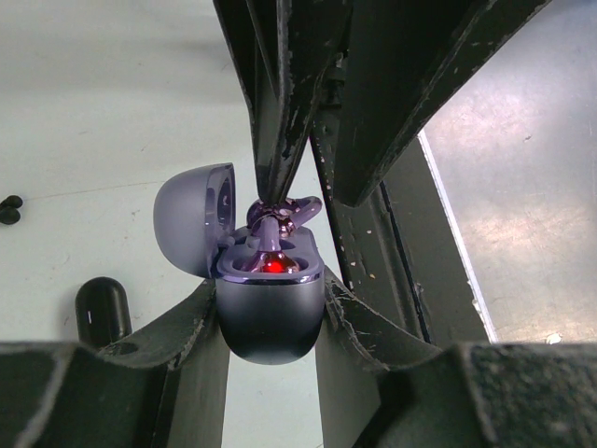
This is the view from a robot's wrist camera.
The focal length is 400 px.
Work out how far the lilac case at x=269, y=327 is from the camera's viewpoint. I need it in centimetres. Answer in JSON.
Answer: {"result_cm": 9.3}
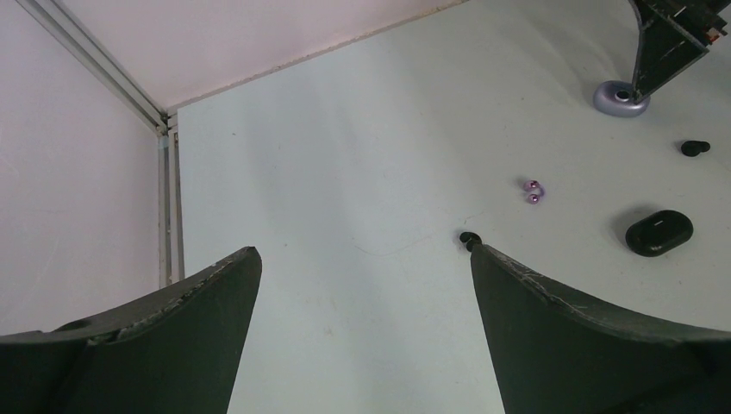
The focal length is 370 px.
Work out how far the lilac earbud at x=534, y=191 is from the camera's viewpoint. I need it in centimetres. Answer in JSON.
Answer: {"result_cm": 45.6}
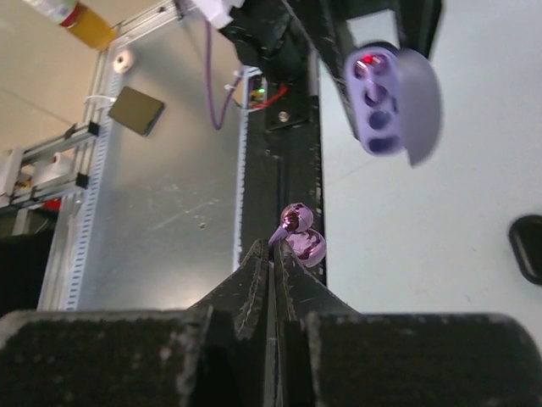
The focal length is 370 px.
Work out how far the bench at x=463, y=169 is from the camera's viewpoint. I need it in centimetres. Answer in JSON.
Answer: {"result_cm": 39.1}
